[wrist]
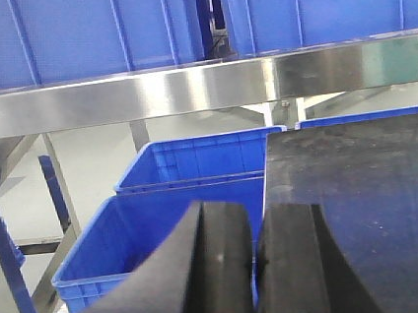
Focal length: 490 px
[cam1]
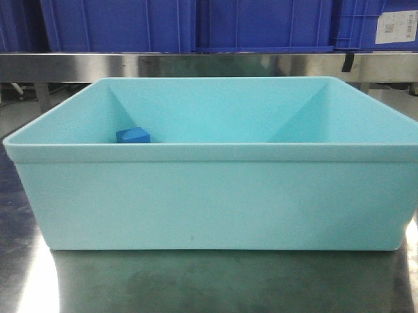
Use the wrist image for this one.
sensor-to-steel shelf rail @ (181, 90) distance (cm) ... 63
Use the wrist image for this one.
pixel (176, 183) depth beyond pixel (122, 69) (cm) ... 48
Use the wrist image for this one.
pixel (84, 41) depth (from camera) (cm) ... 67
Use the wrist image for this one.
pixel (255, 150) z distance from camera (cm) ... 145
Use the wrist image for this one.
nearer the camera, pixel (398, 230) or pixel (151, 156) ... pixel (398, 230)
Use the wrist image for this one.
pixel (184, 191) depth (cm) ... 114
